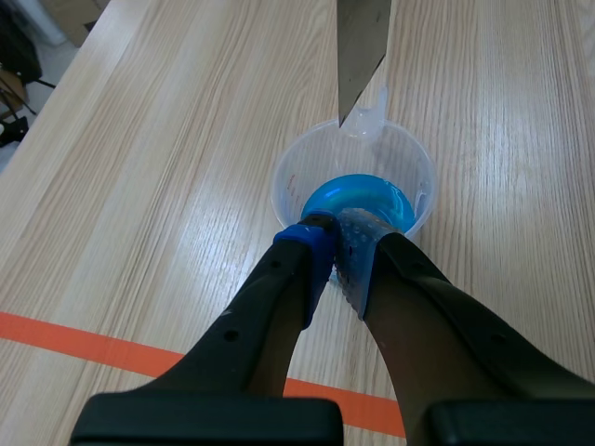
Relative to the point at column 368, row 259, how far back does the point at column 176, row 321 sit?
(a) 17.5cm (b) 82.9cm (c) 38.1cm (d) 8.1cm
(a)
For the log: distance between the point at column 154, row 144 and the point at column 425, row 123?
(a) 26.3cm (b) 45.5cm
(a)
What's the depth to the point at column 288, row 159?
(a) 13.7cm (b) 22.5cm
(b)
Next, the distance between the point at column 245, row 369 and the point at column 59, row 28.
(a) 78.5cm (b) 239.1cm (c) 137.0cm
(b)
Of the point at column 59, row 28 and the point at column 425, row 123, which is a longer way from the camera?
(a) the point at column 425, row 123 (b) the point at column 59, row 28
(b)
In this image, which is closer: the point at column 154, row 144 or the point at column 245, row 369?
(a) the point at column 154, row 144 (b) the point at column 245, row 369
(b)
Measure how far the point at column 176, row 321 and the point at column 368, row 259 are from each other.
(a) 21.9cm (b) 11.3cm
(a)
